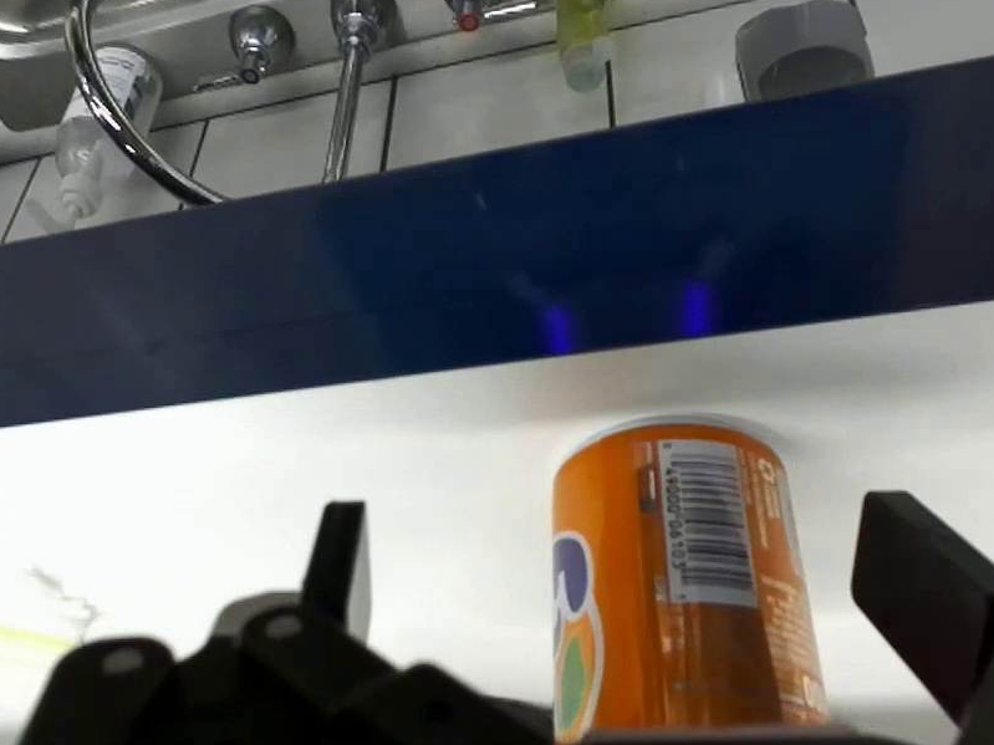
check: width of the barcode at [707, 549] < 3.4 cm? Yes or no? Yes.
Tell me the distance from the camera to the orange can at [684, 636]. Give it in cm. ~18.1 cm.
